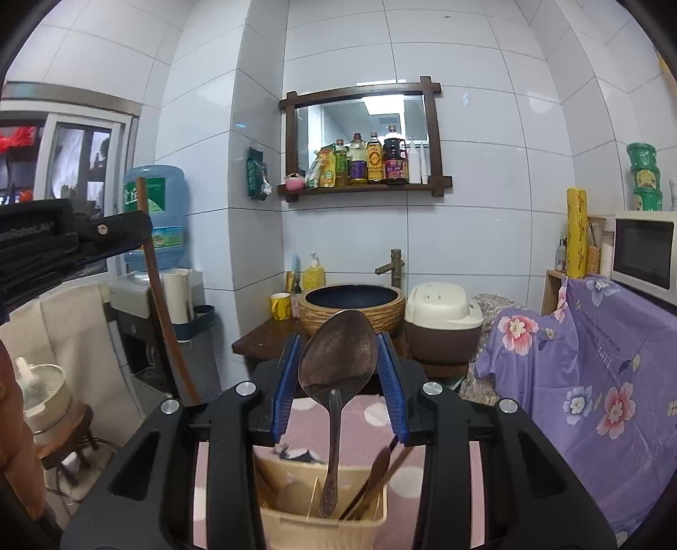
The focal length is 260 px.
farther of the metal spoon at x=336, y=355 and the surface at x=336, y=99 = surface at x=336, y=99
nearest pick (the surface at x=135, y=191, the surface at x=237, y=73) = surface at x=135, y=191
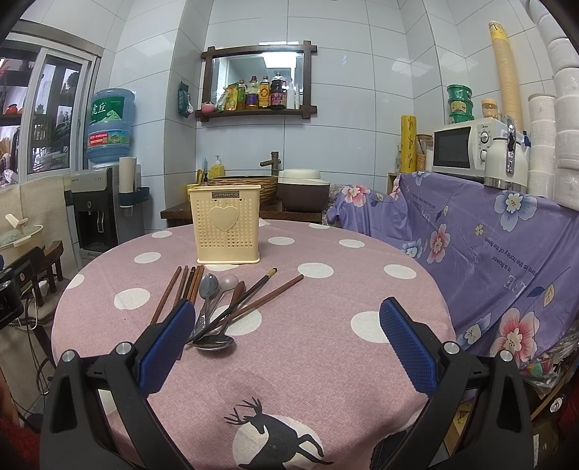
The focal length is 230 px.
farther of the round table at x=361, y=366 and the surface at x=439, y=141 = surface at x=439, y=141
nearest pick (the surface at x=298, y=110, the cream perforated holder at x=227, y=223) = cream perforated holder at x=227, y=223
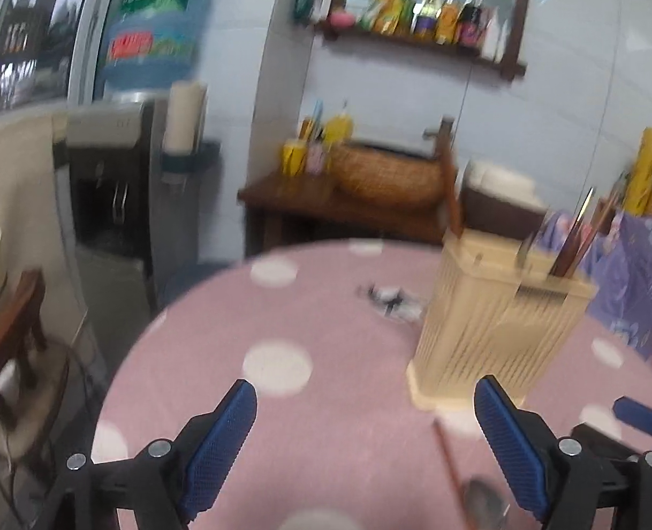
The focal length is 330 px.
farther of the single brown chopstick at x=464, y=501 and the wooden washstand at x=365, y=196 = wooden washstand
nearest pick (the cream perforated utensil holder at x=499, y=330, the surface at x=246, y=162) = cream perforated utensil holder at x=499, y=330
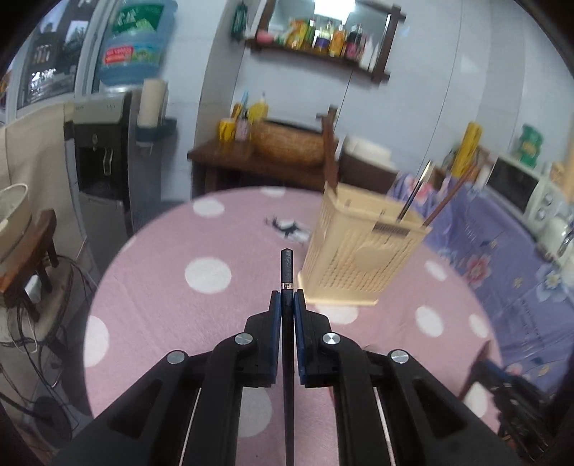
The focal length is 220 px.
farther of the surface at x=287, y=208 and the pink dotted tablecloth at x=172, y=315 = surface at x=287, y=208
